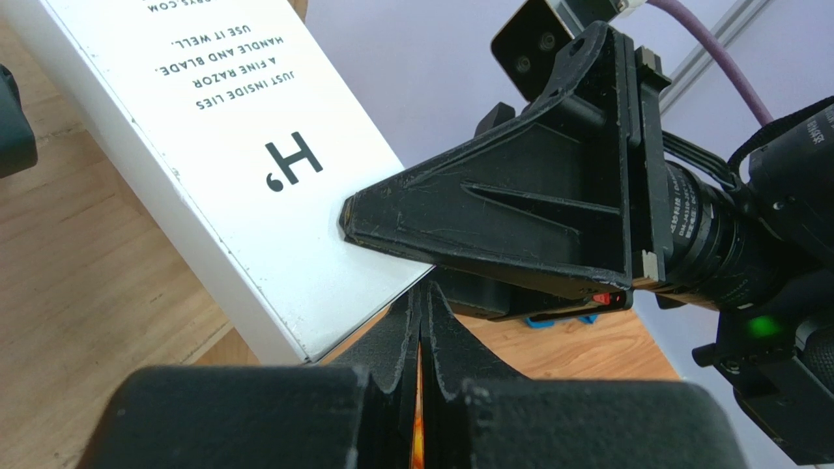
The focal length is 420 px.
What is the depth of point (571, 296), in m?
0.134
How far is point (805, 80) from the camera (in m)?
0.592
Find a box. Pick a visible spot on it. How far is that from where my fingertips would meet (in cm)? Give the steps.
Where the fingertips would meet: pixel (420, 292), depth ≈ 14.9 cm
Box: pixel (230, 126), depth ≈ 10.7 cm
Forward = object depth - fingertip depth = 10.7 - 14.9 = -4.2 cm
Right of the fingertips ≈ -4.8 cm
Down from the fingertips ≈ -4.7 cm
Straight-line distance = sqrt(forward^2 + right^2 + down^2) = sqrt((-4.2)^2 + (-4.8)^2 + (-4.7)^2) = 7.9 cm
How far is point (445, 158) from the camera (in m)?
0.122
